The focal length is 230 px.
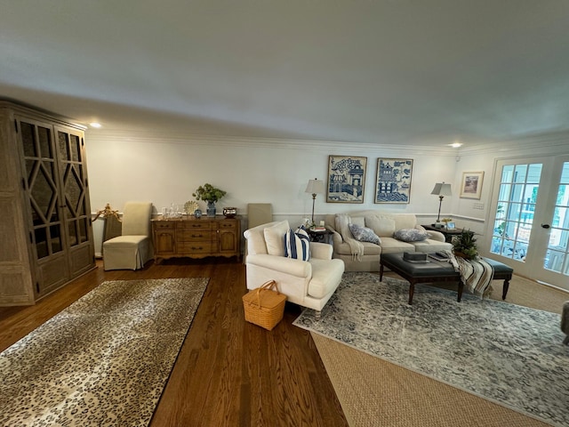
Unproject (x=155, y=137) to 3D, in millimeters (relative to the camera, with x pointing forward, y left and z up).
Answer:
(4172, 2358, 1386)

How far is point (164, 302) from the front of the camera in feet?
9.23

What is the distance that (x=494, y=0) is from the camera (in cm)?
100

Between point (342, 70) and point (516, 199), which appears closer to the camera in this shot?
point (342, 70)

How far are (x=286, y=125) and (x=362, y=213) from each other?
7.96 ft

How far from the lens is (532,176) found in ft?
12.6

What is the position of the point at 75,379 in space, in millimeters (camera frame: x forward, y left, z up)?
(1721, 1574, -1247)

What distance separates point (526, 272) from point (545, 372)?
2765 mm

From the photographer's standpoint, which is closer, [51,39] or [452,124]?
[51,39]

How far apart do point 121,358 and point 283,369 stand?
1361 mm

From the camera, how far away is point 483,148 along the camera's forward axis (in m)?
4.54

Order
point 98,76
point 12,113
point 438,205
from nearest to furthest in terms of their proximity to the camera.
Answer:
1. point 98,76
2. point 12,113
3. point 438,205

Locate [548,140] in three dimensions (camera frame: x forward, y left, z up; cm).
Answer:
(358, -412, 113)

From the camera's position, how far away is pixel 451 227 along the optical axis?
182 inches

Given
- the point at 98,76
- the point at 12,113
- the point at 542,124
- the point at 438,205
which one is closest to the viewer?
the point at 98,76

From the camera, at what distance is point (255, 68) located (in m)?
1.66

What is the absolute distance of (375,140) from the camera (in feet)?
14.5

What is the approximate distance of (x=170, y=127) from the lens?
364 cm

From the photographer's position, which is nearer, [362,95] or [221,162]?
[362,95]

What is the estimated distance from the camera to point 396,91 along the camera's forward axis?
2033 mm

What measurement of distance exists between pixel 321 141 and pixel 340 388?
13.0 feet

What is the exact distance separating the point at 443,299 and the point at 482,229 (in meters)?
2.56

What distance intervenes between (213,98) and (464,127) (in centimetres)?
332
